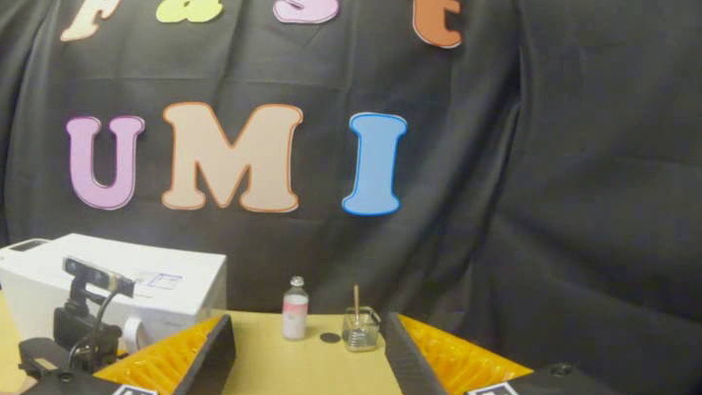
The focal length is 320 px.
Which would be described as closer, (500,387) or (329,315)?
(500,387)

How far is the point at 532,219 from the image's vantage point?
2.425 ft

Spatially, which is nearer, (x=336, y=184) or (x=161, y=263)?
(x=161, y=263)

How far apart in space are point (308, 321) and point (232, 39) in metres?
0.915

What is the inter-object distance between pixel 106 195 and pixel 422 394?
0.951 meters

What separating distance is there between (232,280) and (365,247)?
0.385 meters

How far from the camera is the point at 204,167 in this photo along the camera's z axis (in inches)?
29.26

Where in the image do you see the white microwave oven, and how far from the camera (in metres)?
(156, 283), 0.433 metres

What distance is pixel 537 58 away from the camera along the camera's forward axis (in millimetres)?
747

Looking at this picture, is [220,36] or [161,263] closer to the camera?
[161,263]

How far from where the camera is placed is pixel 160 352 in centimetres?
9.4

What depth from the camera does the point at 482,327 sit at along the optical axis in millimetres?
849

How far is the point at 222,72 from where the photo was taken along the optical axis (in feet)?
2.366

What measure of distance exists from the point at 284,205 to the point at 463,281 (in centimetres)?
62.3

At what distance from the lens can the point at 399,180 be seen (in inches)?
32.98

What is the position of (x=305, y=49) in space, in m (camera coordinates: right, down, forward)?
(-0.113, -0.455, 0.756)

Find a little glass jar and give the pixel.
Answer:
[358, 329]

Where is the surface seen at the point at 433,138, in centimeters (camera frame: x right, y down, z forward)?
(23.4, -18.5, 84.1)

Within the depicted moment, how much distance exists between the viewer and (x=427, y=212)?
0.852 meters

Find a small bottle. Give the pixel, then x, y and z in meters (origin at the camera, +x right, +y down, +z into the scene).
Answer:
(296, 310), at (-0.124, 0.304, 0.690)
